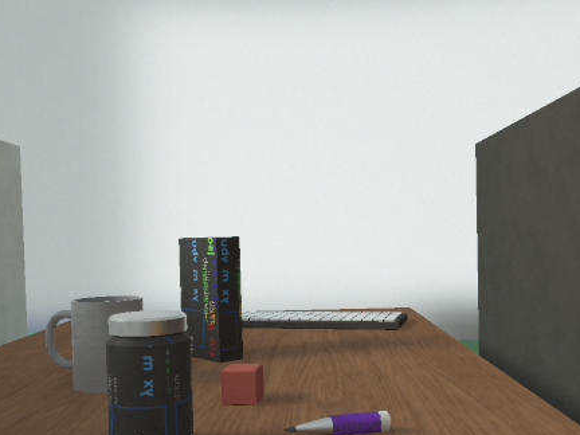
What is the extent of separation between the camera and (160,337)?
50.4cm

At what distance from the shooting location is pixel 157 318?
0.503 m

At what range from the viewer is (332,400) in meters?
0.666

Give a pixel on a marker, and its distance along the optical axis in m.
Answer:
(347, 424), 0.541 m

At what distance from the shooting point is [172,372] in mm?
503

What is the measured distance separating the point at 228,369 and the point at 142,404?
17.5 centimetres

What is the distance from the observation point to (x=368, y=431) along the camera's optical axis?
21.53 inches

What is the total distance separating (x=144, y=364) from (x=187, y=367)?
37mm

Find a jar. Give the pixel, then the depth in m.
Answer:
(149, 384), 0.495 m

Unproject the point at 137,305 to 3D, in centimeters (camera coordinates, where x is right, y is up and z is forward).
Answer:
(-17.2, -9.9, 75.9)

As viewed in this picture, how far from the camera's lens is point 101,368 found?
28.74 inches

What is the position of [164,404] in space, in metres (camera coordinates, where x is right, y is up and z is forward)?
(-0.094, -0.140, 0.498)

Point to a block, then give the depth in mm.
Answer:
(242, 384), 656 mm

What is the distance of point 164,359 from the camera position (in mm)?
500

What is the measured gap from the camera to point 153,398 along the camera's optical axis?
1.625 feet

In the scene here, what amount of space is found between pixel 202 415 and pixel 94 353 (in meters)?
0.173

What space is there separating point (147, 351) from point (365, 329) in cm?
71.4

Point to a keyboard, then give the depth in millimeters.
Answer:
[324,320], 1191 millimeters
